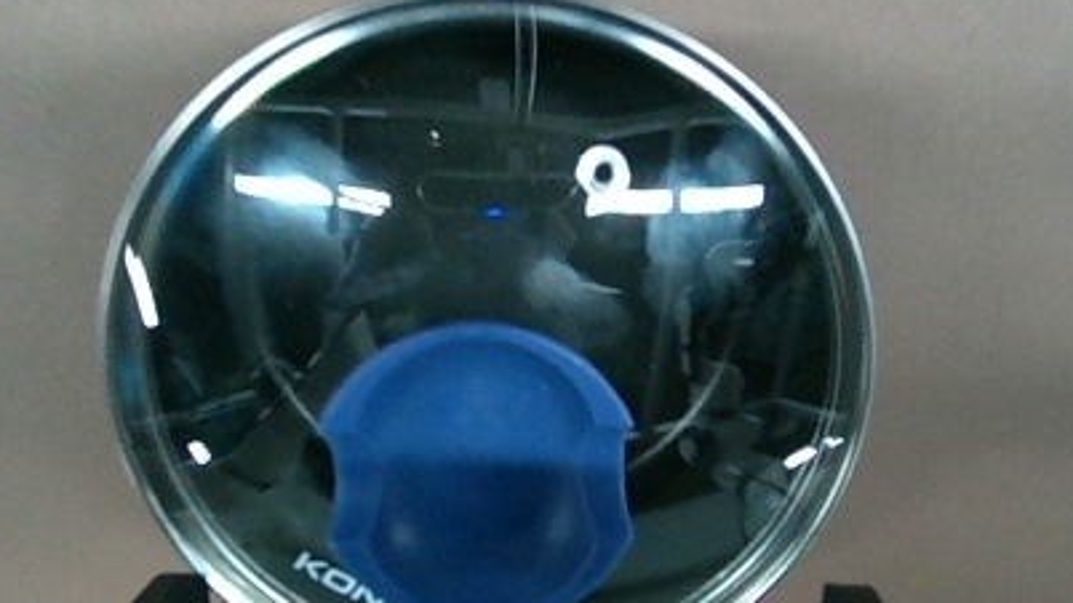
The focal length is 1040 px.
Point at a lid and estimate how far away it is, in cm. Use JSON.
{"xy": [617, 406], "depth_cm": 18.2}
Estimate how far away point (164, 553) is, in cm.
33.3
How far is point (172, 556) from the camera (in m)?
0.333
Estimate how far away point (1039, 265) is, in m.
0.324
